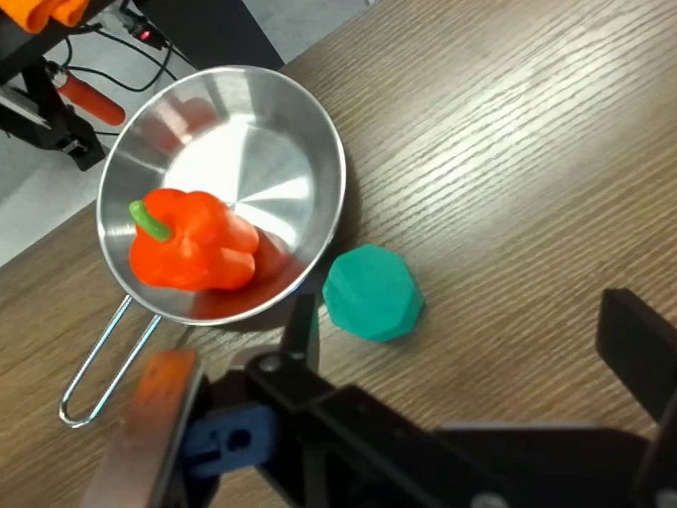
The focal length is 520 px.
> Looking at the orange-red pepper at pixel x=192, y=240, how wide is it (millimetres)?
59 millimetres
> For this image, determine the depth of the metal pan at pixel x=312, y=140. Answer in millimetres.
269 millimetres
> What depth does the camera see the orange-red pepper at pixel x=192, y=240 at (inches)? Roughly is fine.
9 inches
